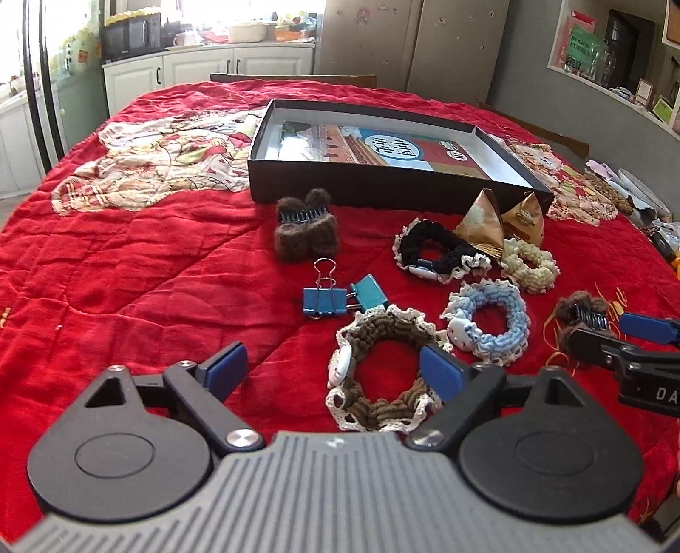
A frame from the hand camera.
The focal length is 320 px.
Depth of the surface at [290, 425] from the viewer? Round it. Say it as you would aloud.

five inches

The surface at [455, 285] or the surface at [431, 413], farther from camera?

the surface at [455, 285]

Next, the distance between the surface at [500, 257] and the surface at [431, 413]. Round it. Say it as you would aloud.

six inches

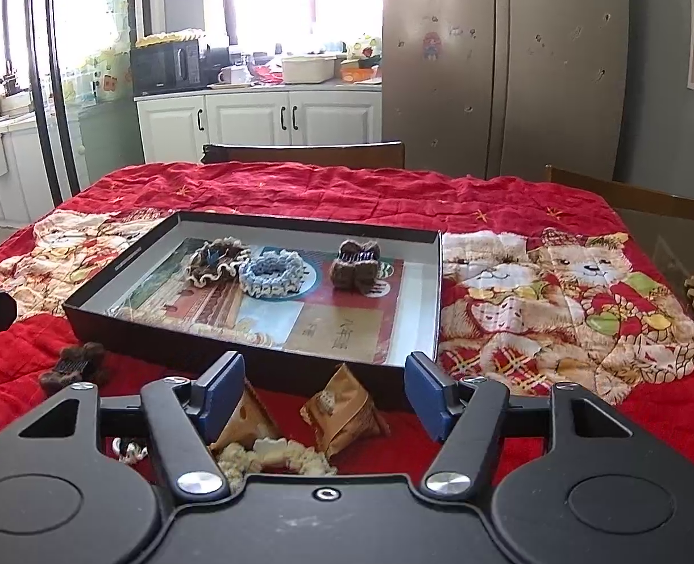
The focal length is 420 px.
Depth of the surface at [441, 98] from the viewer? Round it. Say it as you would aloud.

fifty-four inches

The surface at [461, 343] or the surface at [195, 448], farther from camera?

the surface at [461, 343]

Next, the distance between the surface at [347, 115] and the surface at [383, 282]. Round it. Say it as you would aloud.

sixty-two inches

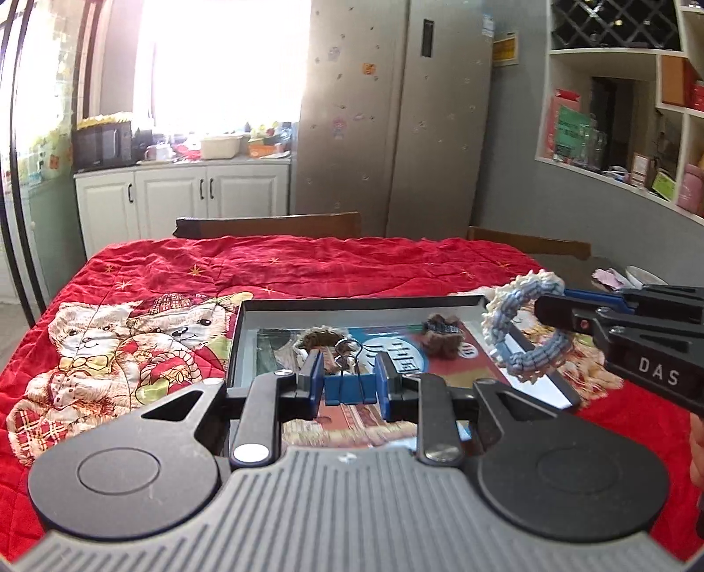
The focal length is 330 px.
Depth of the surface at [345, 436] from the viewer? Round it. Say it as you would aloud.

ten inches

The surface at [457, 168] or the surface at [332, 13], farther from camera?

the surface at [457, 168]

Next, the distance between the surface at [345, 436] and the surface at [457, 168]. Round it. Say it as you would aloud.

sixty inches

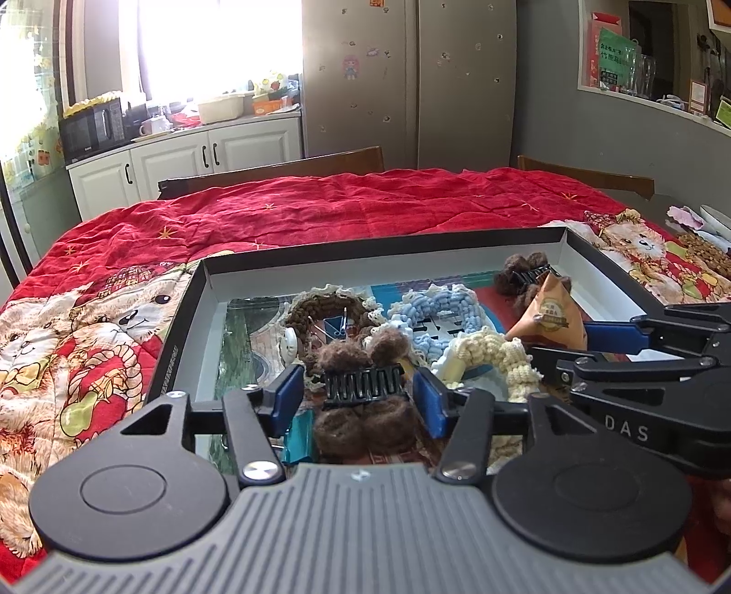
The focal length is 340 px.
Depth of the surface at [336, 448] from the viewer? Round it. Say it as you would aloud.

five inches

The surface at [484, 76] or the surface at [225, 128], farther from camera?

the surface at [225, 128]

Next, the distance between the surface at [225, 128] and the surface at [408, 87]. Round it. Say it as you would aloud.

thirty-four inches

